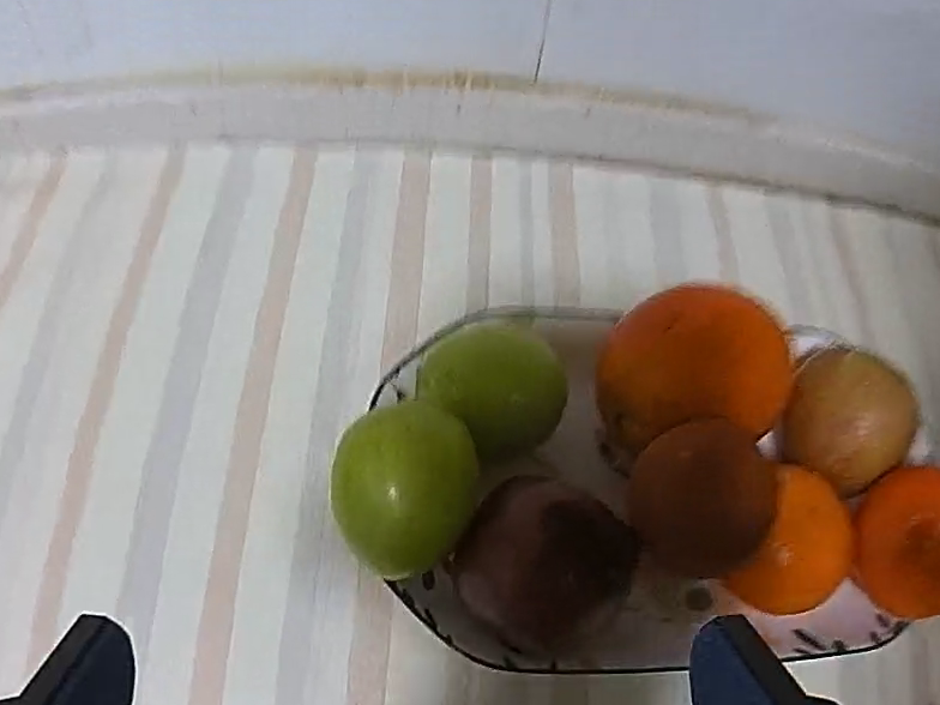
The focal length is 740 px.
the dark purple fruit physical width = 55 mm.
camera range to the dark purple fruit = 235 mm.
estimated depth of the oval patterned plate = 264 mm.
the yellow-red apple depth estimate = 269 mm.
